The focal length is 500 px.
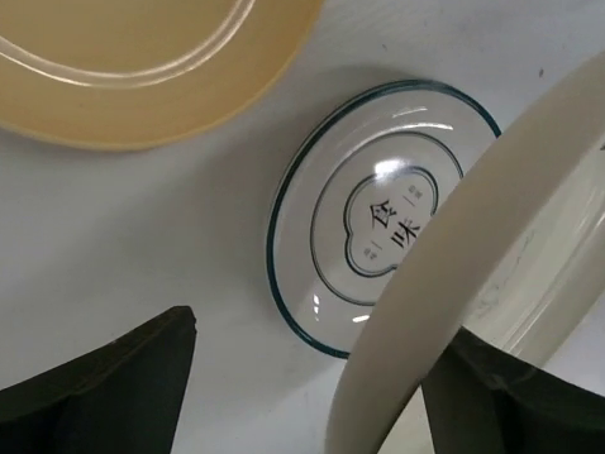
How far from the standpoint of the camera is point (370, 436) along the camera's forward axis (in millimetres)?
107

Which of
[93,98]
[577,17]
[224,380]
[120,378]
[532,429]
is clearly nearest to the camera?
[532,429]

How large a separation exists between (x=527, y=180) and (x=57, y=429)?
3.70 inches

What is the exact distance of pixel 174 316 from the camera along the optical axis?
0.444 feet

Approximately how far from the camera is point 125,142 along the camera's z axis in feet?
0.711

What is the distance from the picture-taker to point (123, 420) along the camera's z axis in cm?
9.8

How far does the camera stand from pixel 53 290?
0.260 meters

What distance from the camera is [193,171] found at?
270 mm

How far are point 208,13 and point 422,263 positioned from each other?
184mm

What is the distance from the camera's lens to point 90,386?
0.086 meters

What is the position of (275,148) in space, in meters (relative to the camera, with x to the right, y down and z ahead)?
(-0.015, -0.044, 0.286)

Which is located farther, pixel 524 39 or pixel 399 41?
pixel 524 39

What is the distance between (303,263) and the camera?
30.8cm

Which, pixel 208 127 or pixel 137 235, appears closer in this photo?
pixel 208 127

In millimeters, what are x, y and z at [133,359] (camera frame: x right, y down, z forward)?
(-36, 28, 104)

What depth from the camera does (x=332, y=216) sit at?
0.309 m

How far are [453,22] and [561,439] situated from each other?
298mm

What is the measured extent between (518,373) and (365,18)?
242 mm

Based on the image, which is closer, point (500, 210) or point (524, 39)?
point (500, 210)

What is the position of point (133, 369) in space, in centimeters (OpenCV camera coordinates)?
(-3.6, 3.0, 10.4)

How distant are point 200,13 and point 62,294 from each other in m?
0.158

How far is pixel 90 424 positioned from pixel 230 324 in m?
0.228

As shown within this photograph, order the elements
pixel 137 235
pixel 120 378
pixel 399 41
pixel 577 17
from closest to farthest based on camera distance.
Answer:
pixel 120 378
pixel 137 235
pixel 399 41
pixel 577 17
